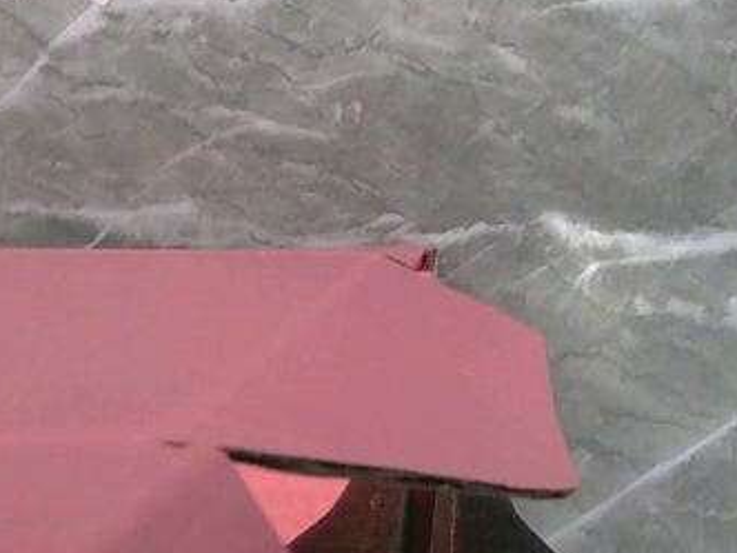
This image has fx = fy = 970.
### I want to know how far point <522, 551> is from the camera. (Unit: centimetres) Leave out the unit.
9.2

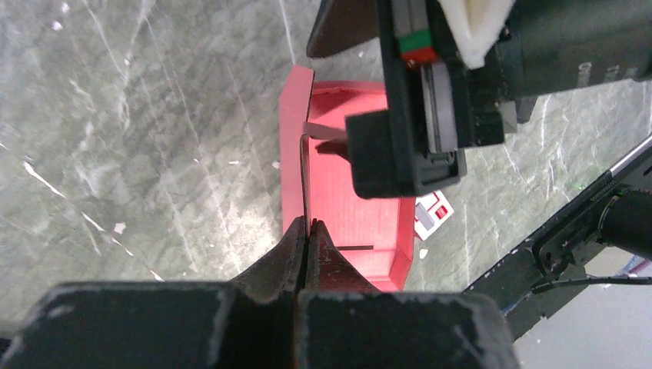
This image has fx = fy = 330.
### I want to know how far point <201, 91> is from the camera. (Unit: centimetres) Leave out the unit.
21.0

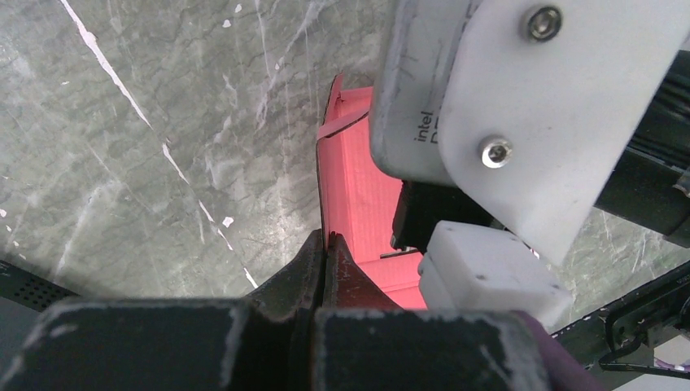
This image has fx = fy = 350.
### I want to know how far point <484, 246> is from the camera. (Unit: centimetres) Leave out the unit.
6.3

